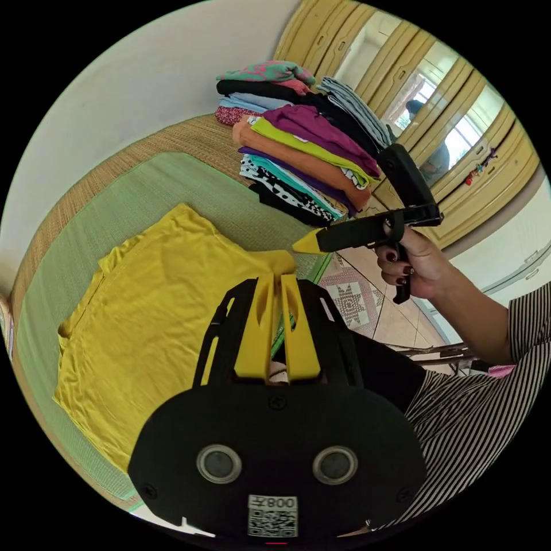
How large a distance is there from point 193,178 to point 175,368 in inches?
18.58

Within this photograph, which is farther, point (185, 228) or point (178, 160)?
point (178, 160)

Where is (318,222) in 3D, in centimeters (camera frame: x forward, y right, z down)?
(39.7, 10.3, -15.0)

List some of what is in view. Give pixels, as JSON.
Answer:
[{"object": "green mat", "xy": [86, 229]}]

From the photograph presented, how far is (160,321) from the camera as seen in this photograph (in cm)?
20.7

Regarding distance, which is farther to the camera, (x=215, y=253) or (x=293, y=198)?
(x=293, y=198)

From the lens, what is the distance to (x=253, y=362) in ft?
0.214

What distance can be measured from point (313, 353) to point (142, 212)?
449 millimetres

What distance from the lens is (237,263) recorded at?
0.924ft

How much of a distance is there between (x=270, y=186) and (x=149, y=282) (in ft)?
1.241

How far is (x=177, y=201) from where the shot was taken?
323mm

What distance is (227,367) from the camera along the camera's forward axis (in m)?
0.062

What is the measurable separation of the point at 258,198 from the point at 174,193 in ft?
0.742

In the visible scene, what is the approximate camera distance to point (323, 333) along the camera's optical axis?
0.077 meters

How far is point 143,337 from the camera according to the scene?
18.8cm

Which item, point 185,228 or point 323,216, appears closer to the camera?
point 185,228

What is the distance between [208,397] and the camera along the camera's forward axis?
0.153 feet

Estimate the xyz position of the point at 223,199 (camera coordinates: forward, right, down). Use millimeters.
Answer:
(367, -140, -205)
